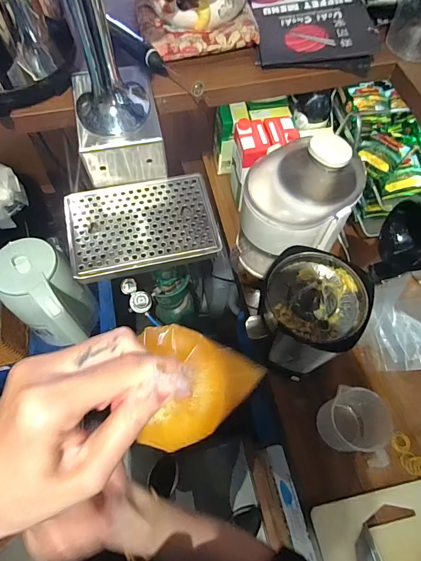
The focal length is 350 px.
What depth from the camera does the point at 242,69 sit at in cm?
62.7

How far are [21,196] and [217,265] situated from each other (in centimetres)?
65.4

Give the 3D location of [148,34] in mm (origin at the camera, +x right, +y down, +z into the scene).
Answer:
(-107, -425, 602)

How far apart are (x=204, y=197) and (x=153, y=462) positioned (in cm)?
108.8

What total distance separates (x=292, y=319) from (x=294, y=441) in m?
0.259

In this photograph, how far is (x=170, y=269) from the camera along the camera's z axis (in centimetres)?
97.2

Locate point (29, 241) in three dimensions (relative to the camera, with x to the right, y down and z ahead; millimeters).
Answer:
(-377, -81, 727)

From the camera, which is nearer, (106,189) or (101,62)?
(101,62)

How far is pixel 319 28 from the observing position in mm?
627

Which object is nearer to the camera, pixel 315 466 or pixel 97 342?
pixel 97 342

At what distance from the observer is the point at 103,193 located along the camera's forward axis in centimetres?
60.0

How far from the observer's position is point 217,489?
1302 mm

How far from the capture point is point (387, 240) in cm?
50.0

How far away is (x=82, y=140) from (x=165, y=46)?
22.7 centimetres

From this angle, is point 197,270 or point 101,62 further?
point 197,270

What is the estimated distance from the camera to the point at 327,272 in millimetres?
600

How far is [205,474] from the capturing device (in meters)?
1.308

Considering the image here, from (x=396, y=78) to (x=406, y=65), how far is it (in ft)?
0.081

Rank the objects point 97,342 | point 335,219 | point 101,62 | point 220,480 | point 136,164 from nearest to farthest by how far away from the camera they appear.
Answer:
point 97,342
point 101,62
point 136,164
point 335,219
point 220,480

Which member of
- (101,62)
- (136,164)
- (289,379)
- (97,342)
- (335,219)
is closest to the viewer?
(97,342)

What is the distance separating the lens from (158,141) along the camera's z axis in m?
0.542

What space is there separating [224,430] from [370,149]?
111.2 cm

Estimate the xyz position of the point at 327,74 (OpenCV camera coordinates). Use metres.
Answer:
(0.206, -0.366, 0.624)
